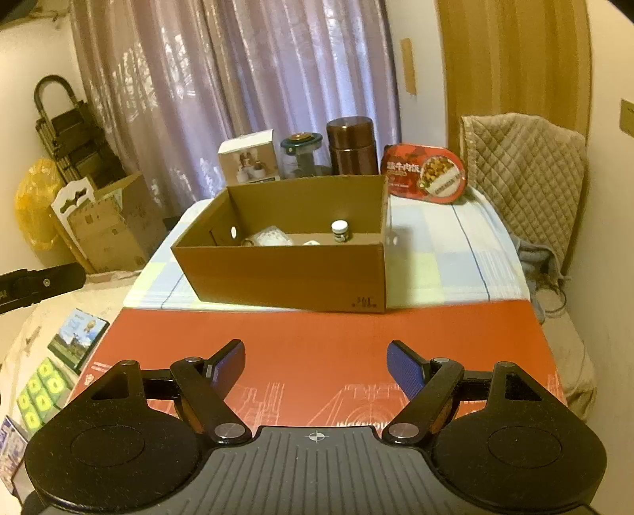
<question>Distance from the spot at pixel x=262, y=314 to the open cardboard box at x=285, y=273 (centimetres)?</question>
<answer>10.0 cm.</answer>
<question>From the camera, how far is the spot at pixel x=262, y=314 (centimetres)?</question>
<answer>47.3 cm.</answer>
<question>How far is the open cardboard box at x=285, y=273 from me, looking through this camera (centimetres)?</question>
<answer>41.2 cm.</answer>
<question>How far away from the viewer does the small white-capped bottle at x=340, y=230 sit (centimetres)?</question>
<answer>55.8 cm.</answer>
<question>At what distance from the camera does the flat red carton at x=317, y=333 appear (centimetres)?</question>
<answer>42.5 cm.</answer>
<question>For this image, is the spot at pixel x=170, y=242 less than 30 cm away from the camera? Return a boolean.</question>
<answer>False</answer>
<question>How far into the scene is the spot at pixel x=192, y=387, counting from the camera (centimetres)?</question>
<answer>7.4 cm.</answer>
